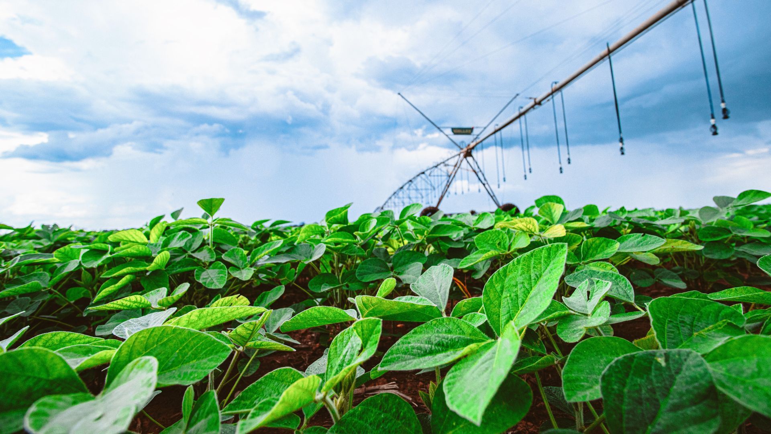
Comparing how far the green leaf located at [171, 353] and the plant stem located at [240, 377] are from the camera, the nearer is the green leaf.
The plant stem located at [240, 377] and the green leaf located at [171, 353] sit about 5.8 in from each other.
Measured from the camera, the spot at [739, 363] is 8.7 in away.
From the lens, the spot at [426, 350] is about 10.3 in away.
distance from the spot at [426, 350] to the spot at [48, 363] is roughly 7.8 in
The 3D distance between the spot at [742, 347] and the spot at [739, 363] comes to 0.3 in.
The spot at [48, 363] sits 8.8 in from the camera.
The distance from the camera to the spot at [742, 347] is 8.8 in.
